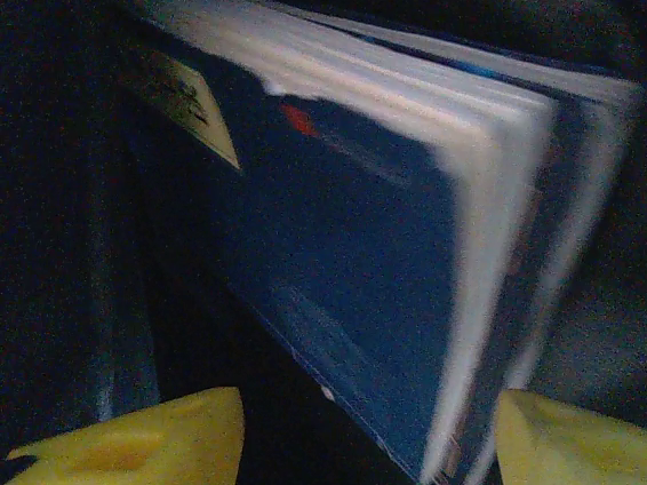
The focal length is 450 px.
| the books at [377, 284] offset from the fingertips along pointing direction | 2.7 centimetres |
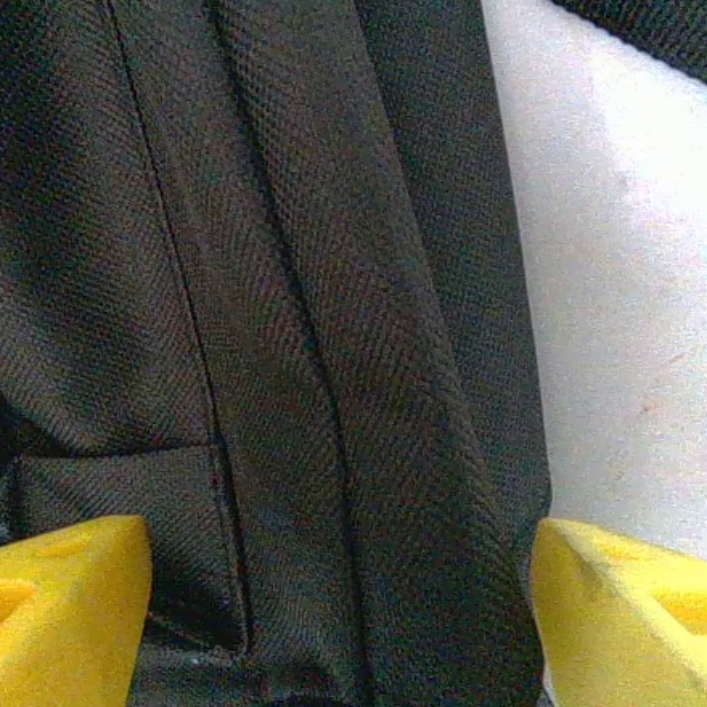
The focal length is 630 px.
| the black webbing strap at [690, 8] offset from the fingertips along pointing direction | 5.3 centimetres |
